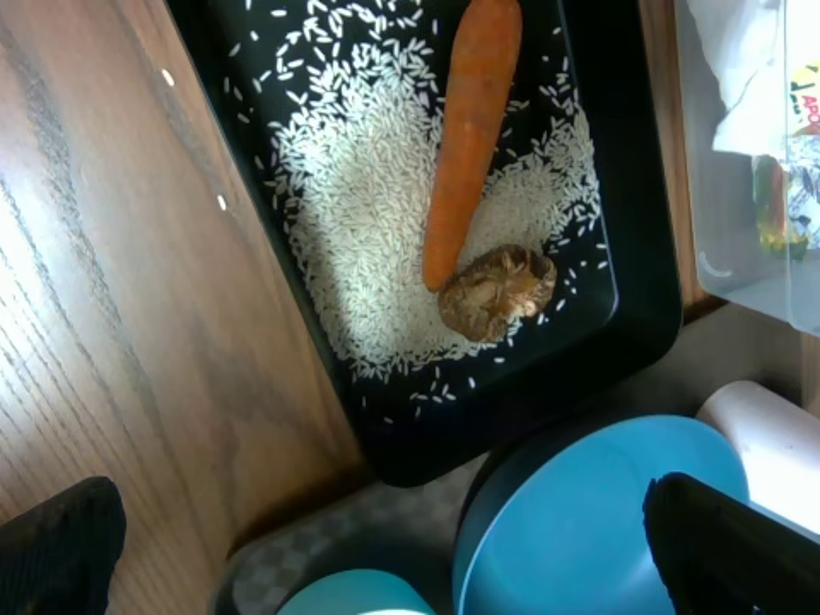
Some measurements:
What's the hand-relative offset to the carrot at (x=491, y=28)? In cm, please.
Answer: Right 4.4 centimeters, up 7.6 centimeters, forward 19.2 centimeters
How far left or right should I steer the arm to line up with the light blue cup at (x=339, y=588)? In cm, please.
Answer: Left 2.6 centimeters
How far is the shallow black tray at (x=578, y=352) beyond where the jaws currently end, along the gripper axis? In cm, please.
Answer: Approximately 21.2 centimeters
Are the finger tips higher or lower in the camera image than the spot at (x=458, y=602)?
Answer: Higher
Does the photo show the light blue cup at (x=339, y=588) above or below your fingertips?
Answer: Below
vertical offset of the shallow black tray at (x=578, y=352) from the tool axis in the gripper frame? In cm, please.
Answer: Down 9.4 centimeters
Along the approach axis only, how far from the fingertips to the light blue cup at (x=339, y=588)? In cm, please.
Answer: Approximately 13.3 centimeters
